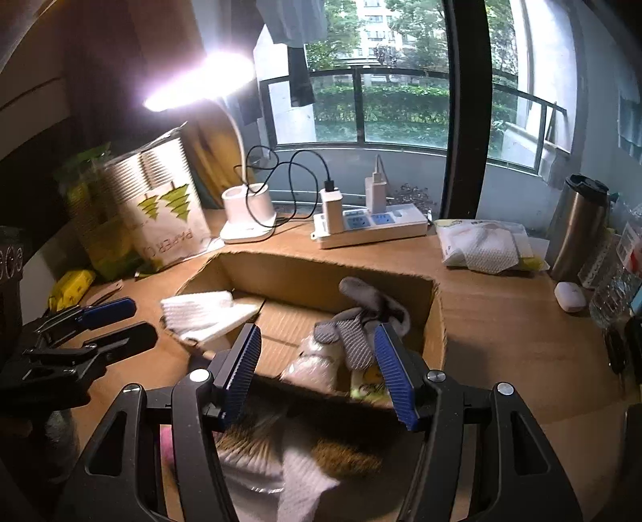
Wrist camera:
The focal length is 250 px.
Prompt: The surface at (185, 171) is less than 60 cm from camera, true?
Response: yep

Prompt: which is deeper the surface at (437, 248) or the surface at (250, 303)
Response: the surface at (437, 248)

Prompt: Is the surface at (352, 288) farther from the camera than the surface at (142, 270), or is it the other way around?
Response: the surface at (142, 270)

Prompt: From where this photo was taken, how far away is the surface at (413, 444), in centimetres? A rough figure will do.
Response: 16 cm

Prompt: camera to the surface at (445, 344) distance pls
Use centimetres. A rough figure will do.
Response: 16 cm

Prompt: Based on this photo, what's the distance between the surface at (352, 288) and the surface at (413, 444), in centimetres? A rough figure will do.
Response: 16 cm

